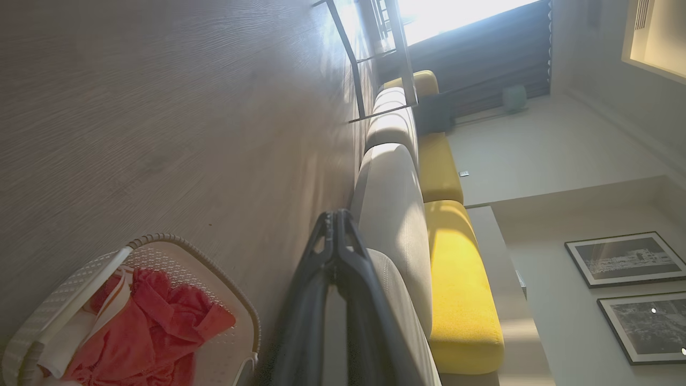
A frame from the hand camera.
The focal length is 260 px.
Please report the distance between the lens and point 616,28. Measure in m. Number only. 2.55
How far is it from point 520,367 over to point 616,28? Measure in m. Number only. 3.45
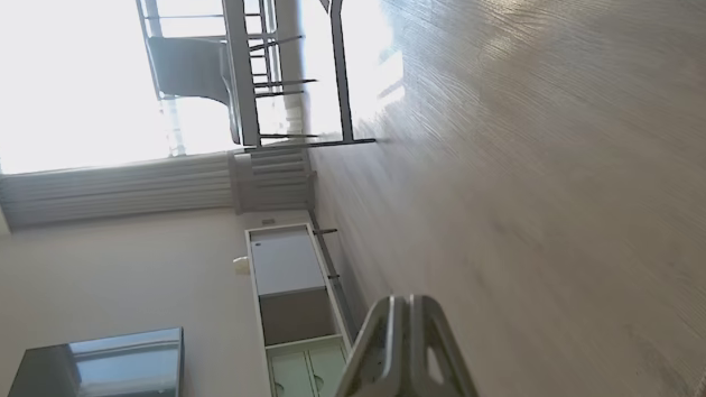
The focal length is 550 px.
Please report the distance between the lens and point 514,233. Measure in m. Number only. 1.04
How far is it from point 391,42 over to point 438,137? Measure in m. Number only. 0.44
